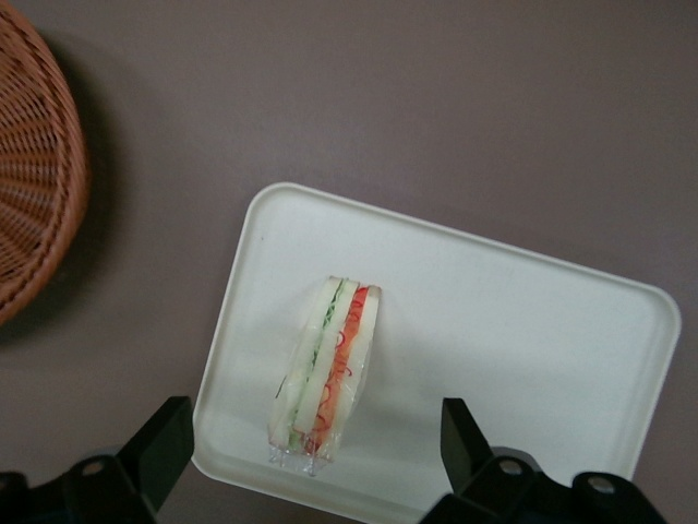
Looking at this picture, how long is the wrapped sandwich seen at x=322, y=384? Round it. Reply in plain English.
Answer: My estimate is 15 cm.
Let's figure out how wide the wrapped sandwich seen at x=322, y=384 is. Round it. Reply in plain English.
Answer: I'd put it at 6 cm.
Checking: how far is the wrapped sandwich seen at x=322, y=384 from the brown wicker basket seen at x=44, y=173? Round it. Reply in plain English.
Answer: About 29 cm, straight-line.
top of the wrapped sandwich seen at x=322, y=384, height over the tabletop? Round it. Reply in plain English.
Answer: It reaches 10 cm.
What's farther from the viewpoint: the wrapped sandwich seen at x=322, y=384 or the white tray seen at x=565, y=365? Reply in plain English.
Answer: The white tray is more distant.
